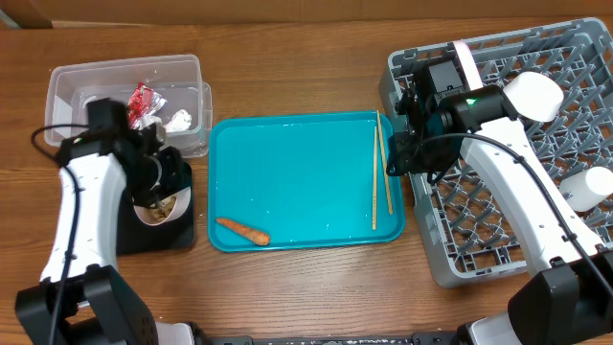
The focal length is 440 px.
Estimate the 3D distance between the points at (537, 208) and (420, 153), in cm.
24.0
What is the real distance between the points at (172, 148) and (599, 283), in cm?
61.5
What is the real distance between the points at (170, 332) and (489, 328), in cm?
45.0
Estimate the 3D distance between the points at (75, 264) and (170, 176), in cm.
30.1
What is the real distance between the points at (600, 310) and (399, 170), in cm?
32.5
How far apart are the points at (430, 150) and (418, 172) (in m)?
0.058
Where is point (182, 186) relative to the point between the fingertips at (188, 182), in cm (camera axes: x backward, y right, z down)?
7.7, 1.1, 0.5
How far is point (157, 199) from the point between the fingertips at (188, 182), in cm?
9.1
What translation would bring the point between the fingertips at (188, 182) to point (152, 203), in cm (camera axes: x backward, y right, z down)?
7.5, -4.0, 3.4
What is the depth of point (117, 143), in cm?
57.2
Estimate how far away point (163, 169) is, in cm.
71.3
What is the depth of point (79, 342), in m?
0.437
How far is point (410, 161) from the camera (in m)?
0.691
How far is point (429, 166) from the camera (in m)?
0.696
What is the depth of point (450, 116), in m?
0.535
